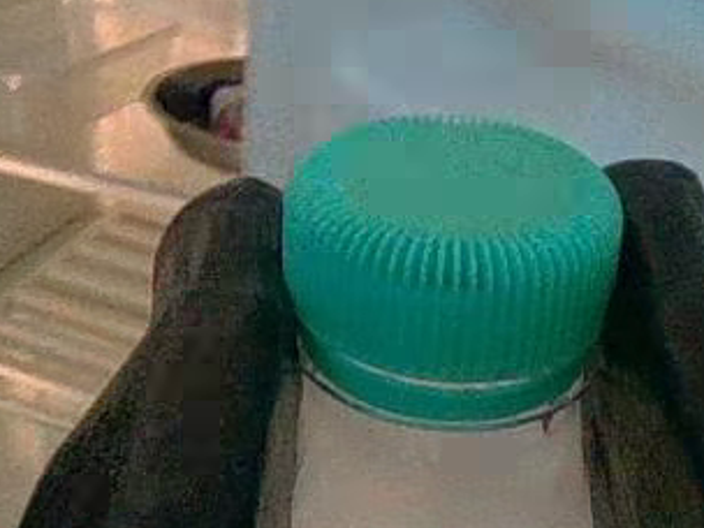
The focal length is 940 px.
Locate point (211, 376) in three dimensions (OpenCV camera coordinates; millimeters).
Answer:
(-10, 8, 68)

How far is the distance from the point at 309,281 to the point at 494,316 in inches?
0.62

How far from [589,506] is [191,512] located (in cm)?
4.6

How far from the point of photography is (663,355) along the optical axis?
6.8 centimetres

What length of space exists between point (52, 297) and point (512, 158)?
0.62 m

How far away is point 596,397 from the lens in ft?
0.28

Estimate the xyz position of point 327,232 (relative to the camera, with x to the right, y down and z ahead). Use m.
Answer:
(-0.002, -0.003, 0.077)

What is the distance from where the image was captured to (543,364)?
0.08 m

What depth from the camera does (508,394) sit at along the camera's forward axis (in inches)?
3.02

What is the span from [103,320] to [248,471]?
1.977 ft

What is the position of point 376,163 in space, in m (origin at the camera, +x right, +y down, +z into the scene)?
(0.002, -0.009, 0.087)

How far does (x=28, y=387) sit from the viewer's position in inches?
23.13

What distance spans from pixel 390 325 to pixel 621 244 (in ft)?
0.08

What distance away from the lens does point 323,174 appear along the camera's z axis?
0.09 metres

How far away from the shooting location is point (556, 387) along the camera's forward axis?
0.08 meters

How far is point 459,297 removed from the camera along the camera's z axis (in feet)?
0.23

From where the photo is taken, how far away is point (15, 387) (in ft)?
1.94
